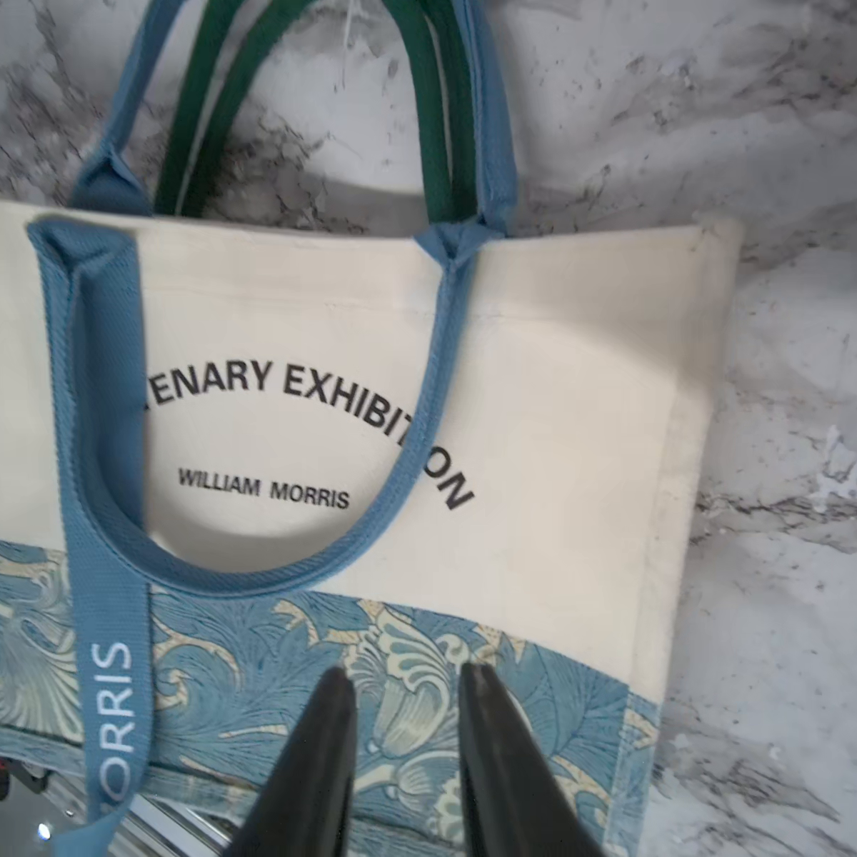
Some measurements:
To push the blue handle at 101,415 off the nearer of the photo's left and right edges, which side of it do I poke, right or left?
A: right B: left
A
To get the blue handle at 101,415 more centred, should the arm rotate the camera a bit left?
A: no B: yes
B
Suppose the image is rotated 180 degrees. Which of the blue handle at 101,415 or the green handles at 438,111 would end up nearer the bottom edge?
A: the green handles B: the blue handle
A
